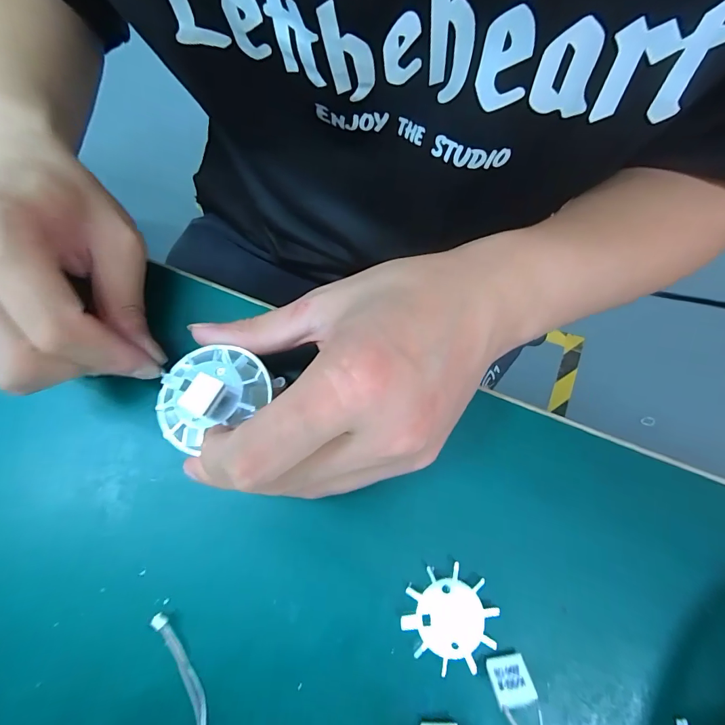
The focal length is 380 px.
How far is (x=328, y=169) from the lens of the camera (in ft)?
0.93

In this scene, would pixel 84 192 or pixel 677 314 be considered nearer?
pixel 84 192

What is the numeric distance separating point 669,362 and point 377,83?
35.4 cm

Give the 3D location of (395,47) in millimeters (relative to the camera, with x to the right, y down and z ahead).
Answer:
(16, -154, 185)

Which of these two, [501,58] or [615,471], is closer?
[501,58]

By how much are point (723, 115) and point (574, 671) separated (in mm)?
258

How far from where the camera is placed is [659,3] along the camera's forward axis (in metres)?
0.14

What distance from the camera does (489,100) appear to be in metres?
0.19

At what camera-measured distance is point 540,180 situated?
227 millimetres

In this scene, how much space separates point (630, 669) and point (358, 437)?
162mm

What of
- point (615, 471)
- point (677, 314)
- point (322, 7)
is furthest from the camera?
point (677, 314)

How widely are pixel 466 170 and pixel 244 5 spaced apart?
0.14m

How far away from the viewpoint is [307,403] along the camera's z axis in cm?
12.0

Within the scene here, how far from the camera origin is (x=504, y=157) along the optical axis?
0.708 ft

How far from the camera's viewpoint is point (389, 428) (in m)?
0.13

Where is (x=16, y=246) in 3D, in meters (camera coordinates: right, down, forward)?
(-0.129, -0.043, 0.141)

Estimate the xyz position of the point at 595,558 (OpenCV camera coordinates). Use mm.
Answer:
(113, 95, 183)

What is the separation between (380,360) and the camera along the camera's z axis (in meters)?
0.12

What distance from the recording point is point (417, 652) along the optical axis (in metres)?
0.16

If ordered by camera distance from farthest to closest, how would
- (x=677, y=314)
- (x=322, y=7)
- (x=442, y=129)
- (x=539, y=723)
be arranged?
(x=677, y=314) > (x=442, y=129) > (x=322, y=7) > (x=539, y=723)

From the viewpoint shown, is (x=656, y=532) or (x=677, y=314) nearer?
(x=656, y=532)

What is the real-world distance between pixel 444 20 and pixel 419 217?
0.336 ft

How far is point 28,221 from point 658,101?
0.902ft
